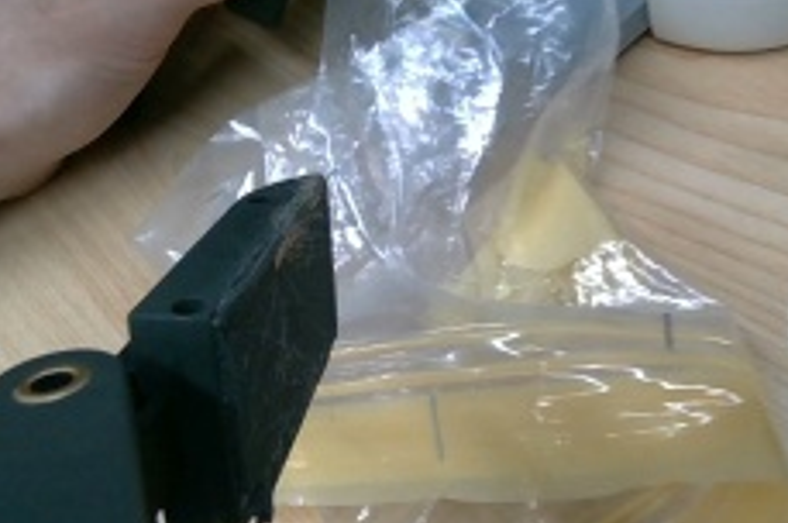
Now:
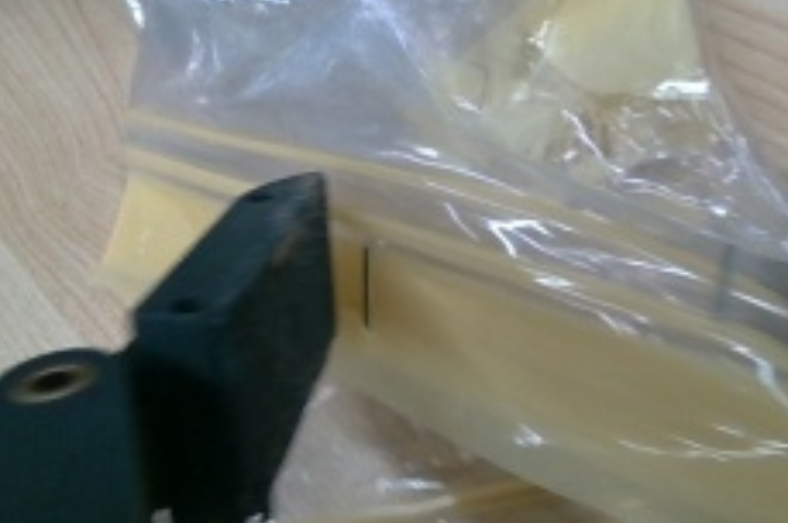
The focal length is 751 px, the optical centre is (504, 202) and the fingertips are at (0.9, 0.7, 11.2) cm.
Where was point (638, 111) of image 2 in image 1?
[584, 271]
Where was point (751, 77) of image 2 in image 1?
[672, 254]
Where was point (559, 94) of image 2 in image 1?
[527, 282]
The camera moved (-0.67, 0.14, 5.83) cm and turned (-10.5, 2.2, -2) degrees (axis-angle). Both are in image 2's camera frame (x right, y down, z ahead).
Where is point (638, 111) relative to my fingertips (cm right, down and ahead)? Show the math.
In image 1: (584, 271)
Lens distortion: small
With the camera's turn undone = (584, 271) rotated by (10.5, -2.2, 2) degrees = (555, 135)
Parallax in x = 555 − 638 = -83 px
Pixels from centre = 555 − 504 = 51 px
Depth = (focal length × move right − pixels from centre × move ahead) / parallax = (751 × (-0.67) − 51 × 5.83) / (-83) = (-503.17 − 297.33) / (-83) = -800.5 / (-83) = 9.6 cm
Right of the camera = (x − centre x) × depth / focal length = (638 − 504) × 9.6 / 751 = 1.7 cm
Down from the camera = (y − centre y) × depth / focal length = (111 − 202) × 9.6 / 751 = -1.2 cm
From the fingertips = (right, down, depth) − fingertips = (1.7, -1.2, 9.6) − (0.9, 0.7, 11.2) = (0.8, -1.9, -1.6) cm
Between the fingers? no
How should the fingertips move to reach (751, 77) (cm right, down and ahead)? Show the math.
In image 1: (672, 254)
Lens distortion: small
With the camera's turn undone = (672, 254) rotated by (10.5, -2.2, 2) degrees = (643, 121)
Parallax in x = 643 − 751 = -108 px
Pixels from centre = 643 − 504 = 139 px
Depth = (focal length × move right − pixels from centre × move ahead) / parallax = (751 × (-0.67) − 139 × 5.83) / (-108) = (-503.17 − 810.37) / (-108) = -1313.54 / (-108) = 12.2 cm
Right of the camera = (x − centre x) × depth / focal length = (751 − 504) × 12.2 / 751 = 4.0 cm
Down from the camera = (y − centre y) × depth / focal length = (77 − 202) × 12.2 / 751 = -2.0 cm
From the fingertips = (right, down, depth) − fingertips = (4.0, -2.0, 12.2) − (0.9, 0.7, 11.2) = (3.1, -2.7, 1.0) cm
Between the fingers? no
